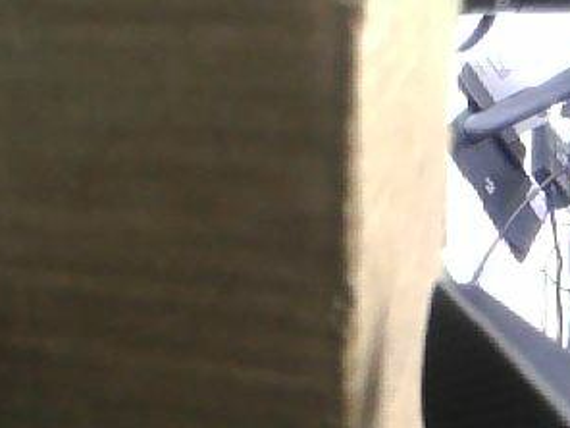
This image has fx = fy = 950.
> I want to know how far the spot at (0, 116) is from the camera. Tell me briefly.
The spot at (0, 116) sits about 10.4 cm away.
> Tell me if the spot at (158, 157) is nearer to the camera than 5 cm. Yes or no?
No.
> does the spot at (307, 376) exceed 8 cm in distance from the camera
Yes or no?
Yes.
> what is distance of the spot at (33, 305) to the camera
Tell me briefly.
Its depth is about 11.2 cm.
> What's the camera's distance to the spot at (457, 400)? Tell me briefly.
About 11.4 cm from the camera.
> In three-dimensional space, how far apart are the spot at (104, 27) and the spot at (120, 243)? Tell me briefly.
Best guess: 2.5 cm.
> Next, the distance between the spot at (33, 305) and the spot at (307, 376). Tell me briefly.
They're about 3.3 cm apart.
